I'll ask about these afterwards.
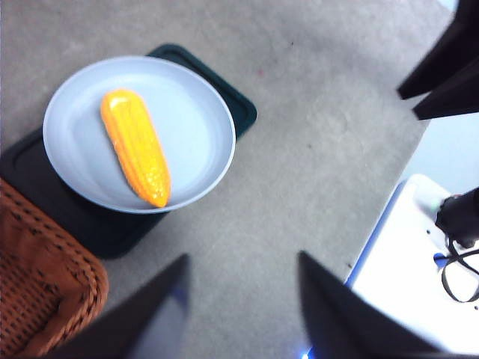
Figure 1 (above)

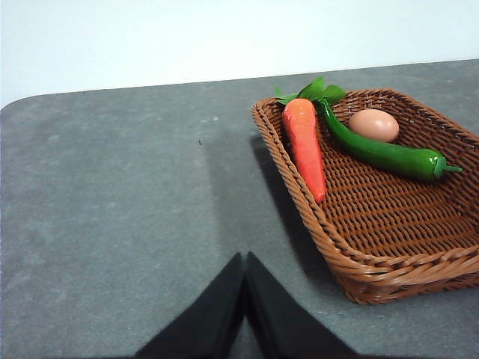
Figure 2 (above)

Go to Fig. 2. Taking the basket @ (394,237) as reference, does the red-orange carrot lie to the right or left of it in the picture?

left

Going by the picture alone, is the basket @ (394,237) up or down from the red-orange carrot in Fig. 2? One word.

down

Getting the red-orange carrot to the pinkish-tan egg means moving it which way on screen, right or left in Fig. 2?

right

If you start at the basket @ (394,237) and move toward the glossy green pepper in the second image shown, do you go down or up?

up

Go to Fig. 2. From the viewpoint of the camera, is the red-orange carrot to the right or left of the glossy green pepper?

left

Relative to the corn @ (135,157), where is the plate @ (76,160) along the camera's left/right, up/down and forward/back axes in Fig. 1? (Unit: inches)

left 2.6; down 0.1; forward 0.3

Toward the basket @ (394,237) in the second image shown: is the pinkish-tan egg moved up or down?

down

